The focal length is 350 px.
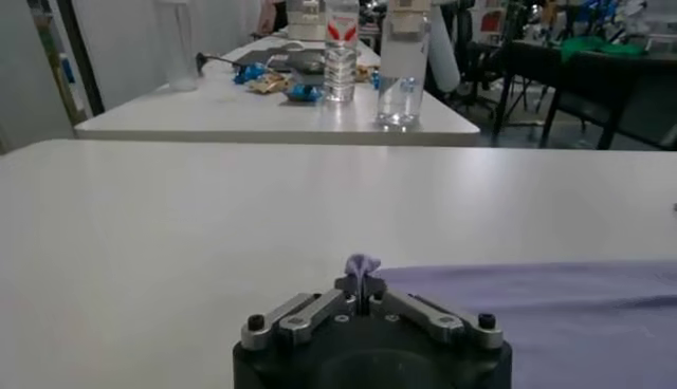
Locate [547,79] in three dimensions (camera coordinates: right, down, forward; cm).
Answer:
(138.8, -80.0, 230.2)

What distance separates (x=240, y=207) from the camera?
309 mm

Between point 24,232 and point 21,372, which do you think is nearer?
point 21,372

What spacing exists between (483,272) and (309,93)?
498 mm

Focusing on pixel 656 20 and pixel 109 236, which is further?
pixel 656 20

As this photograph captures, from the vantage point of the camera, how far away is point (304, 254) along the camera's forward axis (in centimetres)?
25.5

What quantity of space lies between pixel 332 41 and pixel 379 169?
346 millimetres

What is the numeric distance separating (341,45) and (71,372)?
1.928 feet

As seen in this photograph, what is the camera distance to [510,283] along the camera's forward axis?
0.844 feet

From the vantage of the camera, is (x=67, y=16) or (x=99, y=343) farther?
(x=67, y=16)

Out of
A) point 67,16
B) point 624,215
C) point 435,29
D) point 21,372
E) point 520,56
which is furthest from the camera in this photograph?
point 520,56

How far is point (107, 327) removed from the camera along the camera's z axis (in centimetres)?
19.3

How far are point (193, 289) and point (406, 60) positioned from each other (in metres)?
0.420

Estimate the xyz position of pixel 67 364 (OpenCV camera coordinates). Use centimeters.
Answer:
(-13.6, 8.2, 17.3)

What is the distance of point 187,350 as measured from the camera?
0.597 ft

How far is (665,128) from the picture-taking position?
202.2 cm

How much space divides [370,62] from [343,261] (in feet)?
3.410

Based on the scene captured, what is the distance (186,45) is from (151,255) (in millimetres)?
588

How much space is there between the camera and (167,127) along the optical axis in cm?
50.3

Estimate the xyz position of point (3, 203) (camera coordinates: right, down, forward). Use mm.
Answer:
(-294, 3, 303)

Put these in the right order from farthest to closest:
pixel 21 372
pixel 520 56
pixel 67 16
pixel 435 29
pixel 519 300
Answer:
pixel 520 56
pixel 435 29
pixel 67 16
pixel 519 300
pixel 21 372

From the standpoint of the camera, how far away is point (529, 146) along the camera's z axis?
9.145 ft

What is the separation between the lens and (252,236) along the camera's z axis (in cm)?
27.3
